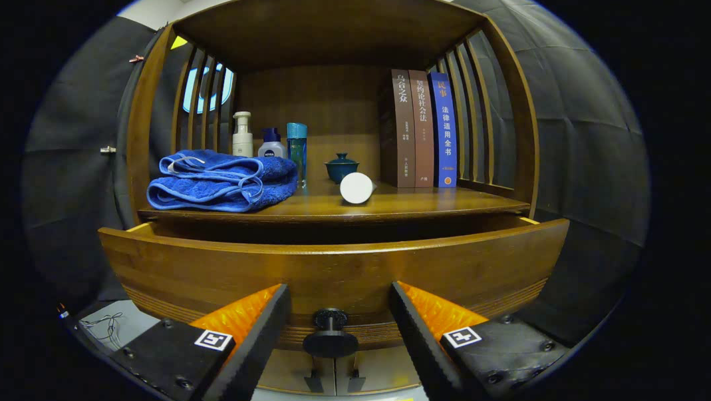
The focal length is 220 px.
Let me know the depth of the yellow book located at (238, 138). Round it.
I don't see a yellow book.
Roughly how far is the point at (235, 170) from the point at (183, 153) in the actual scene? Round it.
Close to 11 centimeters.
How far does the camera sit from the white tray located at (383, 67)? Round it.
This photo doesn't show any white tray.
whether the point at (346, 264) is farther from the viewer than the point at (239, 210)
No
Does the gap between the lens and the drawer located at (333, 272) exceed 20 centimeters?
No
